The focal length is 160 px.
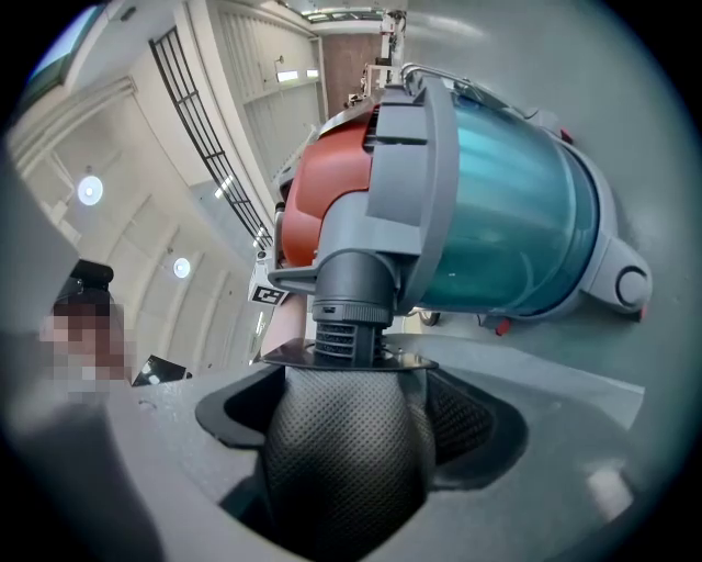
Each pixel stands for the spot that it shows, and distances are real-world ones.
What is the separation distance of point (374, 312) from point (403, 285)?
1.78 inches

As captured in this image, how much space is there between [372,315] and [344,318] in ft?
0.061

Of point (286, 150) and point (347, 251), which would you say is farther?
point (286, 150)

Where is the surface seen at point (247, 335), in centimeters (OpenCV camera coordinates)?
(-505.8, 256.5, 697.2)

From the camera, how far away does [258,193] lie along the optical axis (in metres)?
2.952

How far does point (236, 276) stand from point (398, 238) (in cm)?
799.3

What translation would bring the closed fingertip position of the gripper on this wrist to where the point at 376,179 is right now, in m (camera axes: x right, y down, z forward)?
(0.024, -0.127, 0.003)

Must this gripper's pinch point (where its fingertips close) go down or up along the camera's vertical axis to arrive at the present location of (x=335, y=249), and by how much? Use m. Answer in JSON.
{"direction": "up", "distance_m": 0.077}

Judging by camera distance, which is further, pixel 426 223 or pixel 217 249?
pixel 217 249

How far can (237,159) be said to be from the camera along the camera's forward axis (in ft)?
7.136

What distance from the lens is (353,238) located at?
0.119 meters

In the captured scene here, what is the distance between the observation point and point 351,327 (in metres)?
0.111

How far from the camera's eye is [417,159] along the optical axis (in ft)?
0.326

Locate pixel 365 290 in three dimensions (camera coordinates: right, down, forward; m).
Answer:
(0.009, 0.006, 0.114)

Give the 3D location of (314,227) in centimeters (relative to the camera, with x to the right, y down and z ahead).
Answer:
(-3.5, -4.8, 14.3)

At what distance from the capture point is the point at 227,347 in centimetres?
578.8

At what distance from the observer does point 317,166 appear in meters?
0.125

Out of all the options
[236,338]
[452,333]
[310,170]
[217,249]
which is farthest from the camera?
[236,338]

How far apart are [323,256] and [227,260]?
7.098 metres

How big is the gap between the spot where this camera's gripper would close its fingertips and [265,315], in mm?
9291

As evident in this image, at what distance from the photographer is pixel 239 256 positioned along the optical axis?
5.391 meters

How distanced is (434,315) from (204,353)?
7.583 meters

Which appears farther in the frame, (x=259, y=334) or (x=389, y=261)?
(x=259, y=334)

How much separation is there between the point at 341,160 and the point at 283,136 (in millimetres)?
5195

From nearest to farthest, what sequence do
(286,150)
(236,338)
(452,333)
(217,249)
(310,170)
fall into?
(310,170) < (452,333) < (286,150) < (217,249) < (236,338)

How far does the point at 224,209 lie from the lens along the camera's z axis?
468.2cm

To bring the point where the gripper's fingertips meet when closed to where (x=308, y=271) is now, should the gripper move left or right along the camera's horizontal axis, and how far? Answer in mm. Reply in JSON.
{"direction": "left", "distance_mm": 31}
